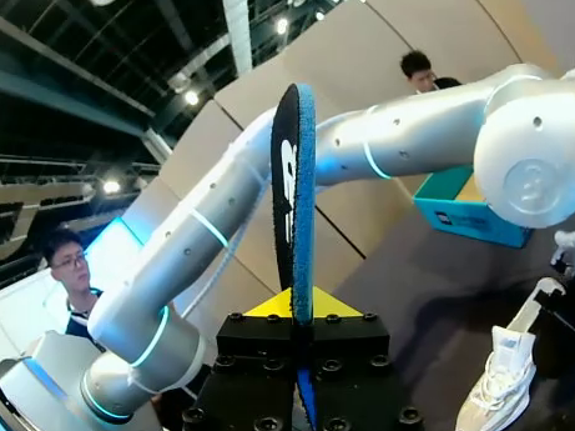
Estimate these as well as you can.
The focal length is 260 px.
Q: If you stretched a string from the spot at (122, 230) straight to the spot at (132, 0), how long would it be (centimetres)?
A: Approx. 359.2 cm
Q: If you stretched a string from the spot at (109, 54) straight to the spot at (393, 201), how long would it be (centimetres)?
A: Approx. 490.3 cm
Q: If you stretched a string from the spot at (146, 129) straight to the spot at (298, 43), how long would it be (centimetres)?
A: Approx. 544.0 cm
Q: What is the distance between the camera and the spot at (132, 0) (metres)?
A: Approx. 2.442 m
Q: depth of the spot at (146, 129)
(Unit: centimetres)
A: Approx. 563.4 cm
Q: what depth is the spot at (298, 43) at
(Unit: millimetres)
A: Approx. 1653 mm
